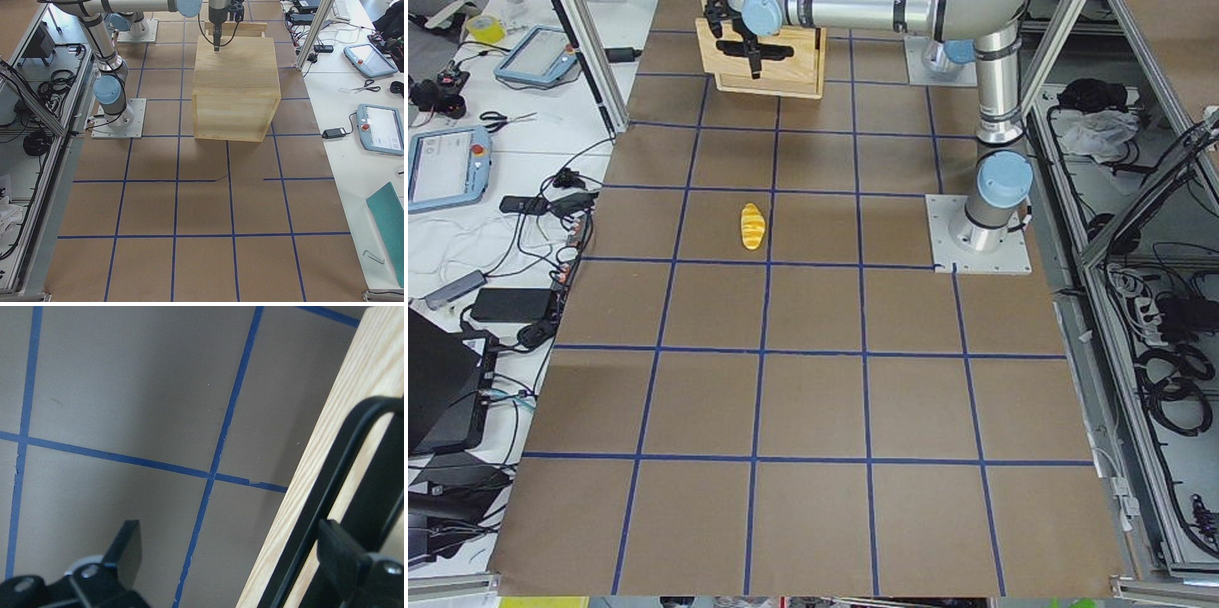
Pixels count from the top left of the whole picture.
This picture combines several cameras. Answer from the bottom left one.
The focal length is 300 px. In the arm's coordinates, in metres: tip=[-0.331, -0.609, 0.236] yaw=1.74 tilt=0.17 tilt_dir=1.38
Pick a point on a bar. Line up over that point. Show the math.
Bar: pixel (315, 519)
Going straight down, the gripper lands at: (191, 439)
Error right in the image ~ 0.036 m
Error up in the image ~ 0.014 m, ignoring height (the point only appears below the landing spot because of the viewpoint)
Image right, in the arm's axes = (cos(yaw), sin(yaw)) = (cos(1.74), sin(1.74)) = (-0.168, 0.986)
Image up, in the arm's axes = (-sin(yaw), cos(yaw)) = (-0.986, -0.168)
Move = error right * image right + error up * image up = 0.036 * (-0.168, 0.986) + 0.014 * (-0.986, -0.168) = (-0.020, 0.033) m
Goal = tip + move = (-0.331, -0.609) + (-0.020, 0.033) = (-0.351, -0.576) m
Distance to move = sqrt((-0.020)**2 + 0.033**2) = 0.039 m
Lined up before moving (within 0.02 m)? 0.039 >= 0.02, so no
